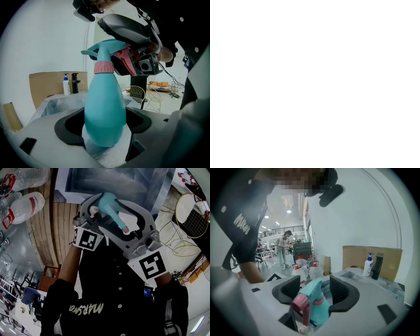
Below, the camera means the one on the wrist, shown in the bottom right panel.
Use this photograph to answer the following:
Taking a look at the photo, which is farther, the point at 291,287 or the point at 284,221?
the point at 284,221

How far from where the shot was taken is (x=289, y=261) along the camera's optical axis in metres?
3.018

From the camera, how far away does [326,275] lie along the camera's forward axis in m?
1.176

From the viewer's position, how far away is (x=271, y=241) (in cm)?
488.0

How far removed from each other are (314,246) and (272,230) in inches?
225.83

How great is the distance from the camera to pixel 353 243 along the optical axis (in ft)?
1.628

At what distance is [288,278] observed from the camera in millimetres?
79

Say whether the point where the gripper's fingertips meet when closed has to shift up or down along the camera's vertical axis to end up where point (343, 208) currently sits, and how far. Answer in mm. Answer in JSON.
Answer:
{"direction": "up", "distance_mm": 620}

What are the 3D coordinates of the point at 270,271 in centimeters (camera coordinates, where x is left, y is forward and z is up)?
(221.0, 189.0, -105.0)

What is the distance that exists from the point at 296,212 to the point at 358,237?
7162mm

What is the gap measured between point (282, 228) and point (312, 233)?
4952mm

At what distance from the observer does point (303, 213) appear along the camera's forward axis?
17.719ft

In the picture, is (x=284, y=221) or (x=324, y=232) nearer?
(x=324, y=232)

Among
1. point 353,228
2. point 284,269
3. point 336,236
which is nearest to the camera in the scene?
point 353,228

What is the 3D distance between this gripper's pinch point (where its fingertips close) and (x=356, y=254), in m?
0.575

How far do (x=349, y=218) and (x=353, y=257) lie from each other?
46.3cm

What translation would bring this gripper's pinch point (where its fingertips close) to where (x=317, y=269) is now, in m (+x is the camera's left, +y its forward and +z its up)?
(-0.057, 0.779, -0.306)

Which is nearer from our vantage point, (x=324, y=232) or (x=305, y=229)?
(x=324, y=232)

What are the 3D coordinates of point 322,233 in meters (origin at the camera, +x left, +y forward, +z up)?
(-0.212, 1.338, 0.458)

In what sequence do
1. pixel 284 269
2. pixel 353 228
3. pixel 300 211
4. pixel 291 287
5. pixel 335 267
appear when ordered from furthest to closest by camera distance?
pixel 300 211
pixel 284 269
pixel 335 267
pixel 353 228
pixel 291 287

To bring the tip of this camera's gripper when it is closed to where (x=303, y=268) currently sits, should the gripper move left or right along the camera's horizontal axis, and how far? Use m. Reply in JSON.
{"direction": "left", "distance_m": 0.256}

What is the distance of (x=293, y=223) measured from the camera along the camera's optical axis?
570.0 cm

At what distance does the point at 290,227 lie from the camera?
570.1 centimetres

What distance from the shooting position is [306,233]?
20.031ft

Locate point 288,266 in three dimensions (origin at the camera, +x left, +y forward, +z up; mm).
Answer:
(1328, 2292, -816)

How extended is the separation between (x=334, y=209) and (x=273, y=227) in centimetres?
667.5

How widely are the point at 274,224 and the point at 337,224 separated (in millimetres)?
6704
